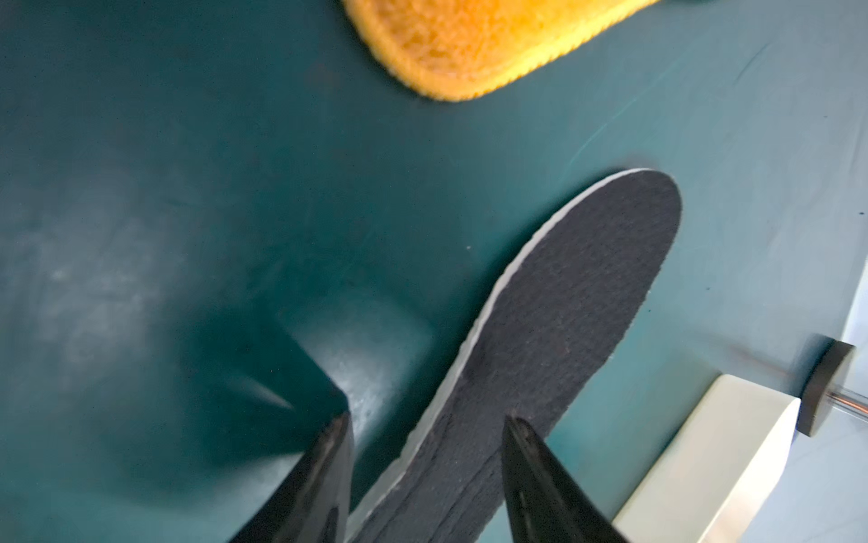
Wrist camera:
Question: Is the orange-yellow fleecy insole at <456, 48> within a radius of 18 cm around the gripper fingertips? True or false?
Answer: True.

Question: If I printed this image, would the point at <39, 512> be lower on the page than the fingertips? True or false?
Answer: True.

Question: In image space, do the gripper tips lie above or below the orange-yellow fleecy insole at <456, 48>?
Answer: Below.

